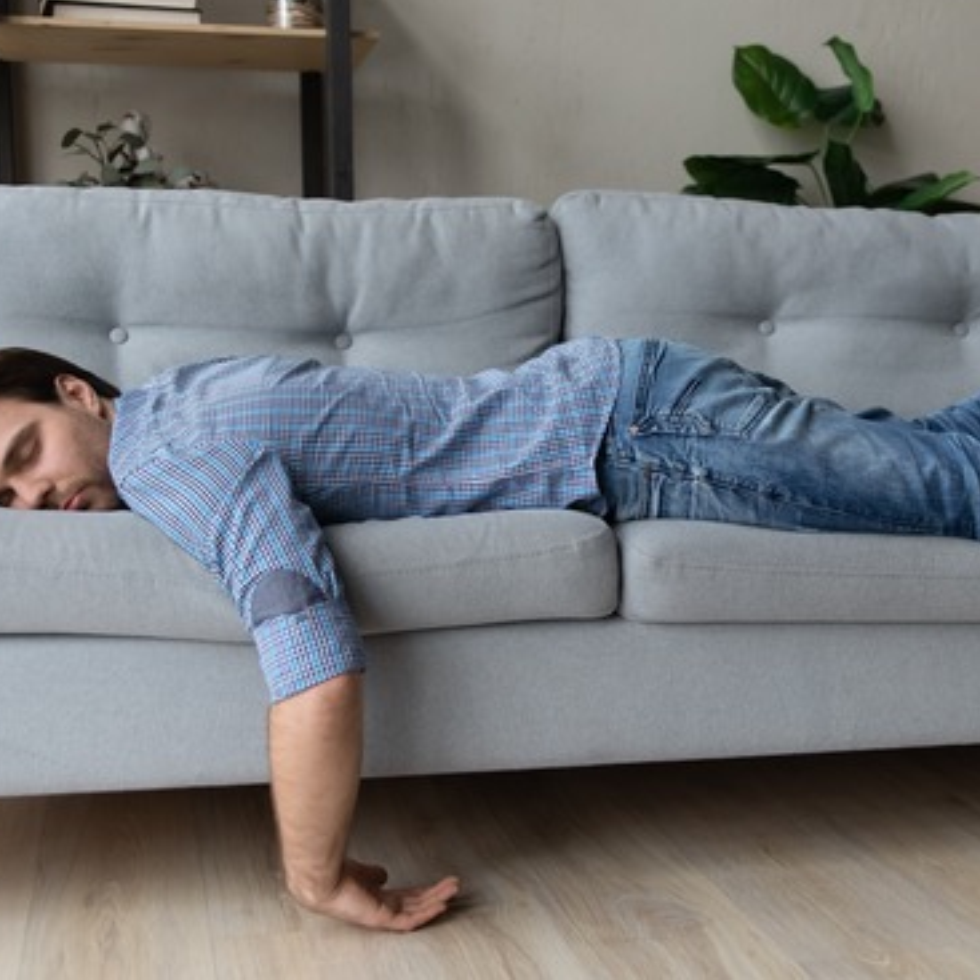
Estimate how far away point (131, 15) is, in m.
2.338
